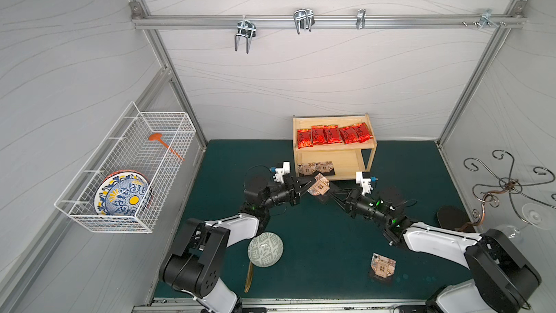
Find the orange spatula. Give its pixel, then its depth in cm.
(154, 136), 80.0 cm
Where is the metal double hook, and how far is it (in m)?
(245, 28), 0.799 m
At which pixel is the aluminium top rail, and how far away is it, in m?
(138, 21), 0.781 m
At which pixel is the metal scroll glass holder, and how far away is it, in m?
(500, 167), 0.724 m
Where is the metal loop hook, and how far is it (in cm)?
(306, 16), 77.6 cm
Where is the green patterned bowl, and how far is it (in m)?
(265, 249), 0.887 m
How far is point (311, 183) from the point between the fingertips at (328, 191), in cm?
6.1
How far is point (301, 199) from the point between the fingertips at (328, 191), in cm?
8.8
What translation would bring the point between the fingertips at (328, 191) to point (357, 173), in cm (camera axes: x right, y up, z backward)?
9.3, 5.6, -1.0
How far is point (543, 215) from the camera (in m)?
0.608
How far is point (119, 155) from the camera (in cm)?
68.9
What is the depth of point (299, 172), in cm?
109.0
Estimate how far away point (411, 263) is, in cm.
86.3
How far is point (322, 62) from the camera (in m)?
0.947
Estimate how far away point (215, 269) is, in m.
0.475
